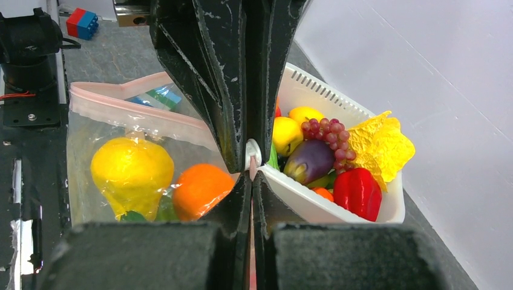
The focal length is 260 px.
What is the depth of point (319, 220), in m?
0.394
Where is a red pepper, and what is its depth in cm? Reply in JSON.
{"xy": [358, 190], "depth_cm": 40.8}
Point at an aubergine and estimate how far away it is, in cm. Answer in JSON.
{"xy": [311, 160], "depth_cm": 43.3}
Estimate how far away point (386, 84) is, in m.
0.718
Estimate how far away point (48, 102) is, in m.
0.439
